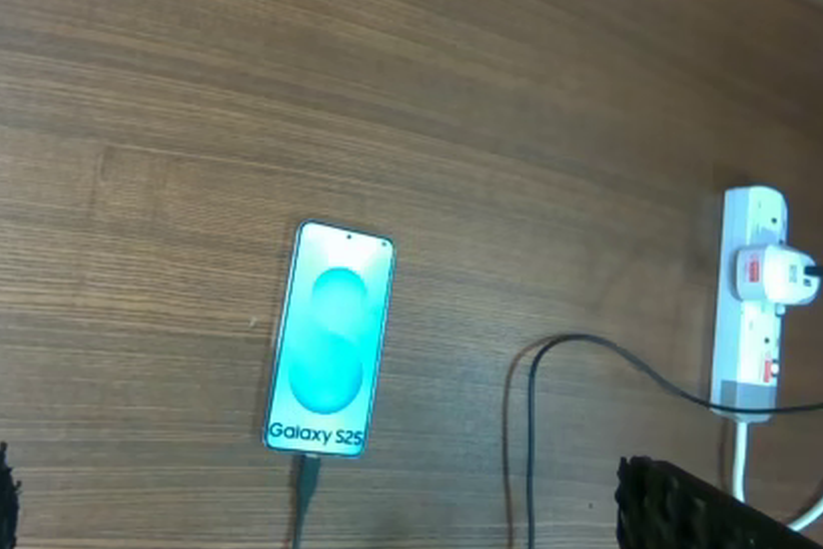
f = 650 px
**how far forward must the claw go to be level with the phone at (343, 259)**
31.1 centimetres

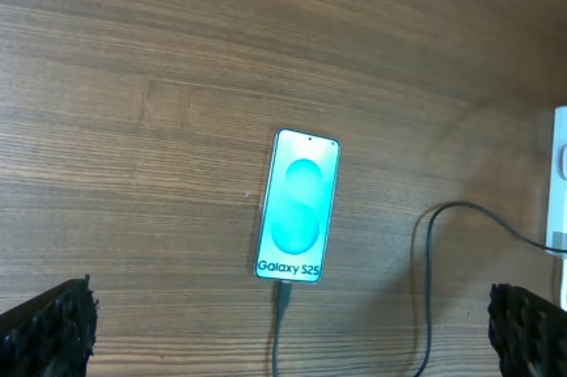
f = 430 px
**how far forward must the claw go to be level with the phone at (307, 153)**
31.2 centimetres

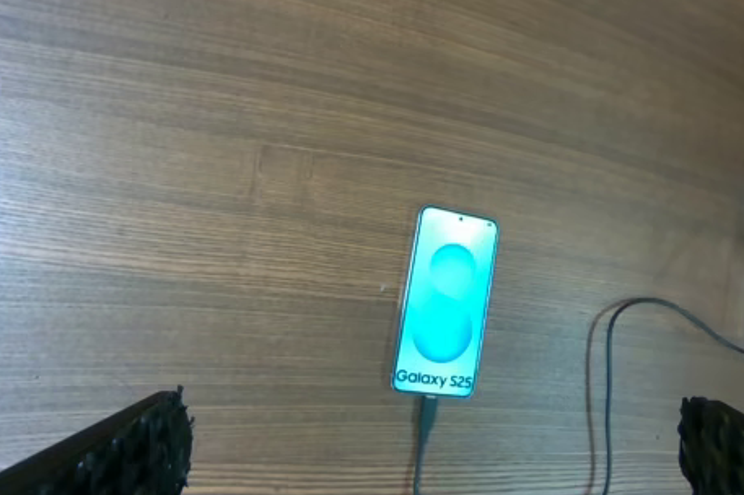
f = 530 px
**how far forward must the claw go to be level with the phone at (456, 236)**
31.1 centimetres

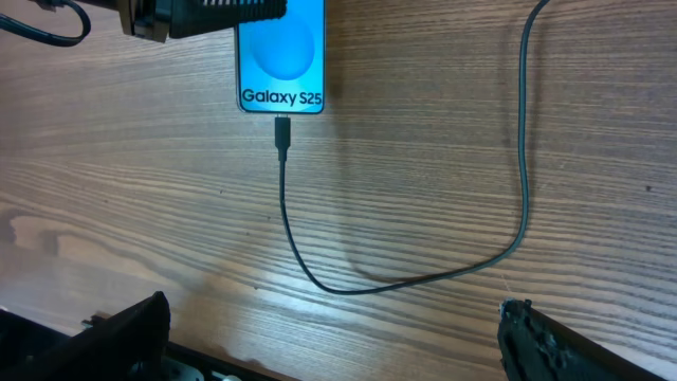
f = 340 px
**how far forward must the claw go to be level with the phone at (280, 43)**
19.8 centimetres

